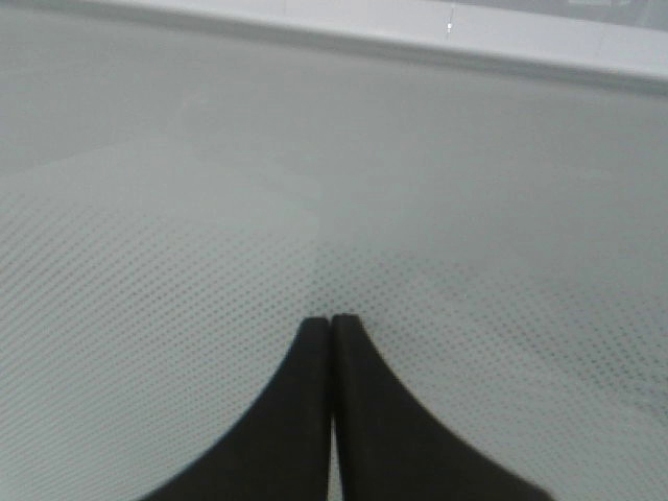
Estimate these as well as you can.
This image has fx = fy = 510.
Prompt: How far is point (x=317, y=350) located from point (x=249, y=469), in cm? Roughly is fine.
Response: 4 centimetres

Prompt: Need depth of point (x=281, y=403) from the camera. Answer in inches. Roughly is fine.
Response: 3 inches

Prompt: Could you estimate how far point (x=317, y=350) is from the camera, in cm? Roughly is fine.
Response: 10 centimetres

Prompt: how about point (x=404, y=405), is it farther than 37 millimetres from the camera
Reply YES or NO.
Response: YES

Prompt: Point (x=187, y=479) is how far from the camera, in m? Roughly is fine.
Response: 0.06 metres

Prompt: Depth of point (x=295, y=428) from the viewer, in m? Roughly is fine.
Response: 0.07 metres

